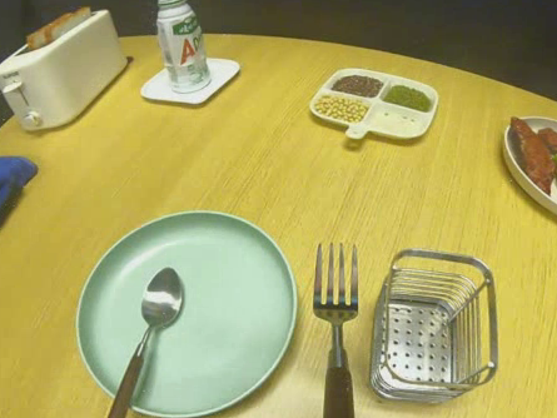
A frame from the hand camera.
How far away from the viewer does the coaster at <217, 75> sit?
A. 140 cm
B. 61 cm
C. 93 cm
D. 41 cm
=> B.
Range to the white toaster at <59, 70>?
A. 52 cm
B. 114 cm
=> A.
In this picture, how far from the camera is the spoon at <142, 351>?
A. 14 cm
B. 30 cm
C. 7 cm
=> B.
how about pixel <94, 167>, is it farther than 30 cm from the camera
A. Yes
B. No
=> A.
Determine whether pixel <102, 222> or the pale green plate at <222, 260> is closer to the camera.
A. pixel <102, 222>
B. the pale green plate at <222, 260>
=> B.
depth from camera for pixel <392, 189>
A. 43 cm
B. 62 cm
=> A.
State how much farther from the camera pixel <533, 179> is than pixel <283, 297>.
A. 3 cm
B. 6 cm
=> B.
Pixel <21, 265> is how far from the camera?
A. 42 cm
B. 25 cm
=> A.
